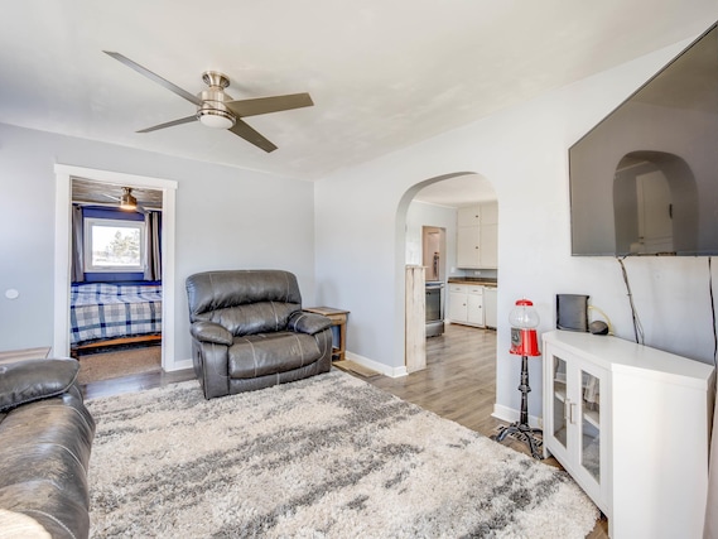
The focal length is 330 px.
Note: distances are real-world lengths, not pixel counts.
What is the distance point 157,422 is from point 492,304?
18.0ft

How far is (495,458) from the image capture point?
1998mm

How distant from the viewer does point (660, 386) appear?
4.45ft

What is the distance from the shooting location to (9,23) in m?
1.62

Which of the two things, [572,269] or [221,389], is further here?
[221,389]

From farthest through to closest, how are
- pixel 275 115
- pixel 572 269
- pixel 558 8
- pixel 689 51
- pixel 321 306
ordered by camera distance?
1. pixel 321 306
2. pixel 275 115
3. pixel 572 269
4. pixel 558 8
5. pixel 689 51

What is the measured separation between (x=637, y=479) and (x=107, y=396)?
3.71 m

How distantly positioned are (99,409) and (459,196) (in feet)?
18.6

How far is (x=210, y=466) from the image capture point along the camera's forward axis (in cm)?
189

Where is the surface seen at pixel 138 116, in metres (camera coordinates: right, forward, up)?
(-1.87, 2.71, 1.29)

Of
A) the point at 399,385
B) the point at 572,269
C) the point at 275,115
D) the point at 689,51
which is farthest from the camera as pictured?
the point at 399,385

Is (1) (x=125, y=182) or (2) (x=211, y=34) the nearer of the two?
(2) (x=211, y=34)

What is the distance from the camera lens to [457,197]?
602cm

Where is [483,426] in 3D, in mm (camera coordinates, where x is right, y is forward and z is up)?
(934, 2475, -1173)

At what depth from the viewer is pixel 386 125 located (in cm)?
293

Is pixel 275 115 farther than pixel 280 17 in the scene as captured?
Yes

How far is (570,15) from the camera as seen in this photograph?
5.39 ft

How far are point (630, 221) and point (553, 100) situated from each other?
1142mm

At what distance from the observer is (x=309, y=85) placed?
7.35ft

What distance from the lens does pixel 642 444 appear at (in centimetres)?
138

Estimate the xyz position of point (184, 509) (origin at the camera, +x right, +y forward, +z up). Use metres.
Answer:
(-0.84, 1.55, -1.15)

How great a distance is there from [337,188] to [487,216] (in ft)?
11.5

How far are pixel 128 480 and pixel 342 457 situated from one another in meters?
1.18
